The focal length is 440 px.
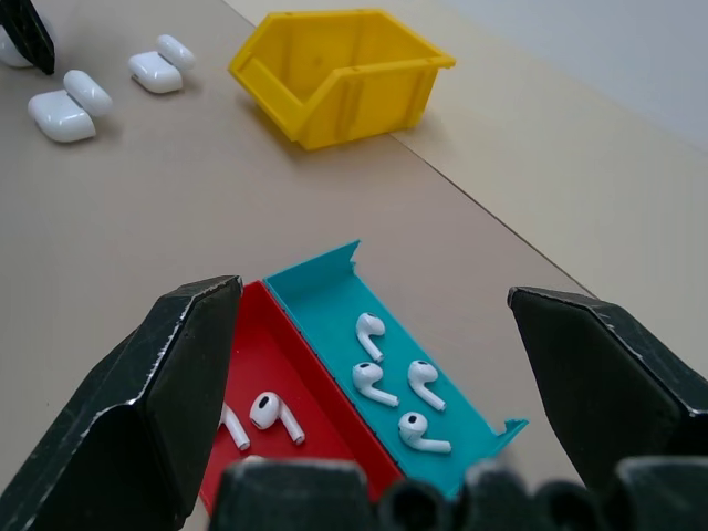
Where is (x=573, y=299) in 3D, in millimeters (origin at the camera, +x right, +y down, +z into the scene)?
(41, 7, 81)

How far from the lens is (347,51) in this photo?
44.3cm

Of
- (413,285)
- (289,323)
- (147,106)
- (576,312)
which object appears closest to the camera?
(576,312)

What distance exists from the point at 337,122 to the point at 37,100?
0.23 m

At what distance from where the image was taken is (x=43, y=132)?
1.075 feet

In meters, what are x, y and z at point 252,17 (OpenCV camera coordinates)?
(-0.123, -0.304, 0.536)

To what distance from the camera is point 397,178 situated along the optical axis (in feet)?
1.25

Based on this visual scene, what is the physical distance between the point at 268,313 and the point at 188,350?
17.8 centimetres

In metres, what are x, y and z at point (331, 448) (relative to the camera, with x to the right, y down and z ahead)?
(-0.010, 0.092, 0.215)

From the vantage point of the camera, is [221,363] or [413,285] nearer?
[221,363]

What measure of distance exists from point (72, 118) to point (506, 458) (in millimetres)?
366

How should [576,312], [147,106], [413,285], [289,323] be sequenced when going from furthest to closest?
[147,106]
[413,285]
[289,323]
[576,312]

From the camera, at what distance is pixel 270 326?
245 millimetres

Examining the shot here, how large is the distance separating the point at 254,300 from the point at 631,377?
202 millimetres

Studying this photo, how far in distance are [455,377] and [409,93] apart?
262 millimetres

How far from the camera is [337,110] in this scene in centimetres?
35.8

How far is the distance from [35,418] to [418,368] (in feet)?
0.62

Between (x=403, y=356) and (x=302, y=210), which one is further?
(x=302, y=210)

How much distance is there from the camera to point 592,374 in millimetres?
72

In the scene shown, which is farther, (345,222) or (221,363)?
(345,222)

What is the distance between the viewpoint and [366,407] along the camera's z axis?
233 mm

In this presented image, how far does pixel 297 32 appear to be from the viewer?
39.8 cm

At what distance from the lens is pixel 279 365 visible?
0.24m
